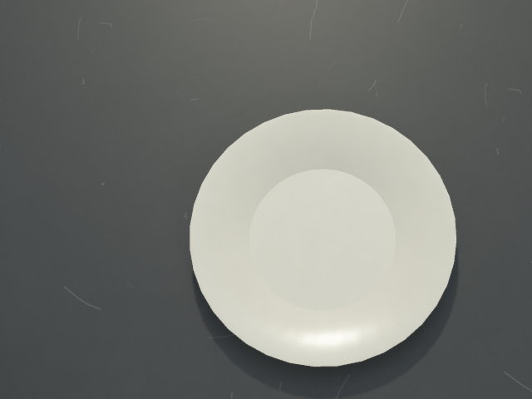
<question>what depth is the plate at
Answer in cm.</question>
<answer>around 59.8 centimeters</answer>
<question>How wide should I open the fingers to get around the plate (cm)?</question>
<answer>around 14.9 centimeters</answer>
